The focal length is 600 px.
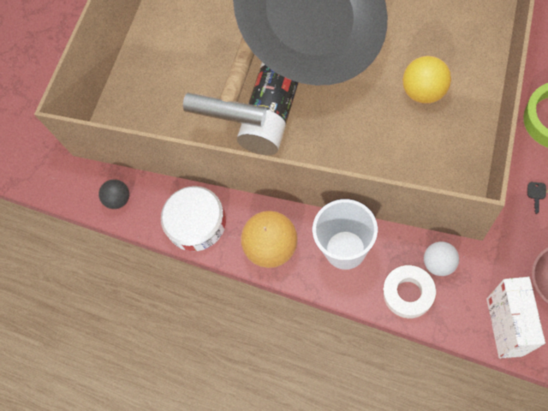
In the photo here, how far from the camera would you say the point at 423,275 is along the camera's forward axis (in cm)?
75.0

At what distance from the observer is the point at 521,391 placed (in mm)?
1286

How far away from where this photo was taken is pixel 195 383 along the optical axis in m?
1.38

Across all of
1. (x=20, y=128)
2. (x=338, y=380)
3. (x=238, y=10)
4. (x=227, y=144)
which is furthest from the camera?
(x=338, y=380)

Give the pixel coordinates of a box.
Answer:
(515, 318)

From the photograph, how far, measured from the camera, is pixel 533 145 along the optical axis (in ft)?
2.69

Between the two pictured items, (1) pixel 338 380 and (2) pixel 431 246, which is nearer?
(2) pixel 431 246

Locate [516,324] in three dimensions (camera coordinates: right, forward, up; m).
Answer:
(0.261, 0.644, -0.128)

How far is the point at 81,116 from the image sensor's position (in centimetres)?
89.5

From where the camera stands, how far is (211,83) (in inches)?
36.16

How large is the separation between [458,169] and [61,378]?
1069mm

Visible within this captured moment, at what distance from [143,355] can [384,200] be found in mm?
883

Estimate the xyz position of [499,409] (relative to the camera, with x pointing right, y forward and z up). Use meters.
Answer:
(0.482, 1.278, -0.436)

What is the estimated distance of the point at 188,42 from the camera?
0.95 metres

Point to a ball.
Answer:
[114, 193]

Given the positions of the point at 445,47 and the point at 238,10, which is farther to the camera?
the point at 445,47

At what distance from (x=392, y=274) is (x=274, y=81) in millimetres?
310

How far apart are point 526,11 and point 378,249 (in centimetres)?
36.7

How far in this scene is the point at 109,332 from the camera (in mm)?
1445

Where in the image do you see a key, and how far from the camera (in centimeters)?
(536, 193), 78.9 centimeters
